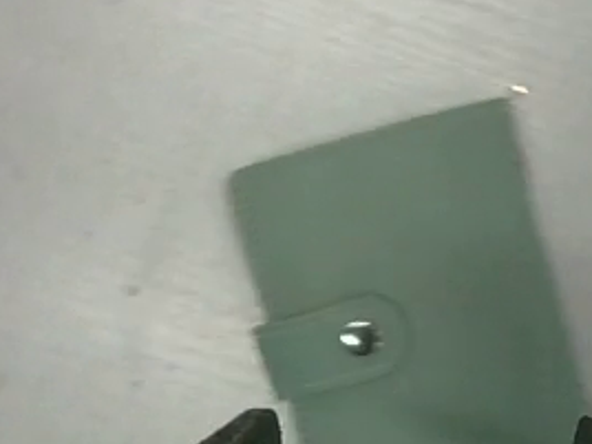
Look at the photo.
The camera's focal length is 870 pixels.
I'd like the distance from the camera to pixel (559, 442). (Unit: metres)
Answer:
Approximately 0.236 metres.
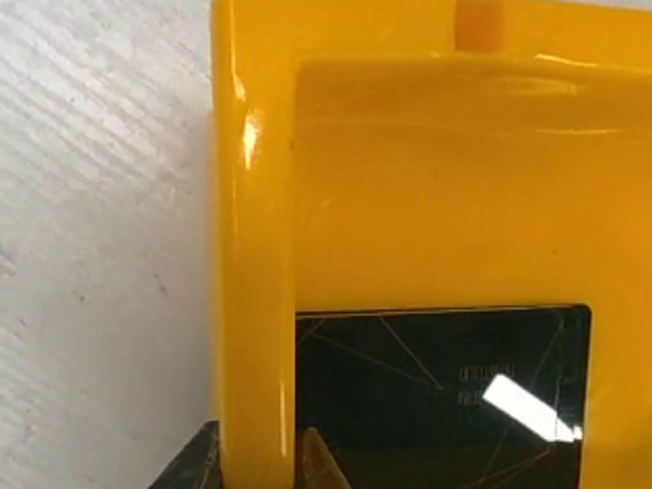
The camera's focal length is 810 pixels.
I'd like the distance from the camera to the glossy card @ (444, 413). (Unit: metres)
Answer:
Approximately 0.193 metres.
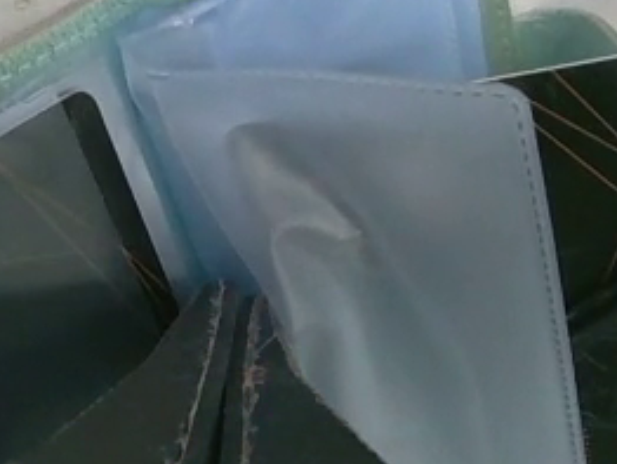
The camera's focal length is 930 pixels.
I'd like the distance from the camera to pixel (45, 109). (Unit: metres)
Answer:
Approximately 0.136 metres.
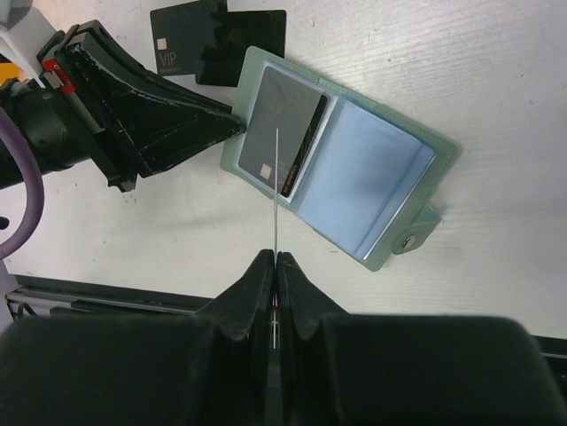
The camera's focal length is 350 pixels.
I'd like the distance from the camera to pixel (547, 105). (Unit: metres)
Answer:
Approximately 0.183 metres.
